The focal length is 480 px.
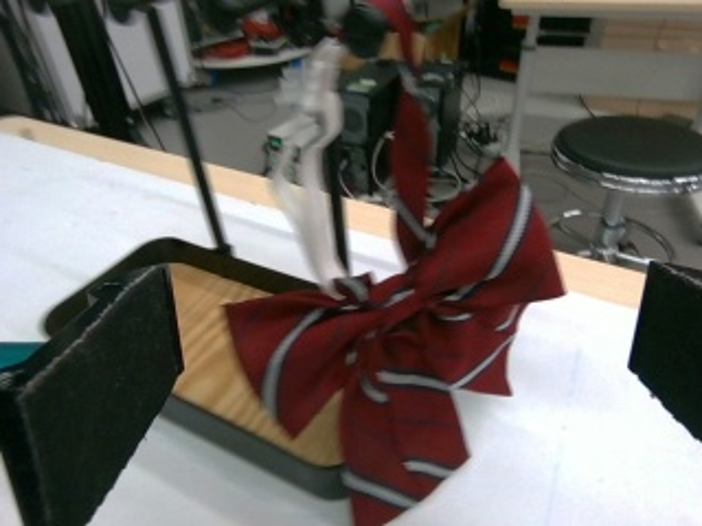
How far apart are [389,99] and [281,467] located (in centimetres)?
150.1

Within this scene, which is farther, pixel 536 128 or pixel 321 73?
pixel 536 128

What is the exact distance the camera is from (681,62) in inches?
56.82

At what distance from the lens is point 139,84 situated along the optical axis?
2.12 metres

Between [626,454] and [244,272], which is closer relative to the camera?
[626,454]

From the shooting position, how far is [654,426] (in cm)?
23.1

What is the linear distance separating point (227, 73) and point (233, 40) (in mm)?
235

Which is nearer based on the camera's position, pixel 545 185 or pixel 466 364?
pixel 466 364

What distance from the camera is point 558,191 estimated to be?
164.0 cm

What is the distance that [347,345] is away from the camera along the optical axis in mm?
180

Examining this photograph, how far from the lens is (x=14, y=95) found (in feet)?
6.04

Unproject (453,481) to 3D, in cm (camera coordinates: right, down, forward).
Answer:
(4.6, 9.8, 21.4)

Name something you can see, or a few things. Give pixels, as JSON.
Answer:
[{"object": "striped tie", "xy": [415, 318]}]

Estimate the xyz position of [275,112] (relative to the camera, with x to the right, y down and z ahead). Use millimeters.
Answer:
(-362, -721, 2284)

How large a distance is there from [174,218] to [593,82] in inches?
63.01

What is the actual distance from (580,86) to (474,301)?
1688 mm

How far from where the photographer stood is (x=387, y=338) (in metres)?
0.18

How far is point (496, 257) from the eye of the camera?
175 millimetres
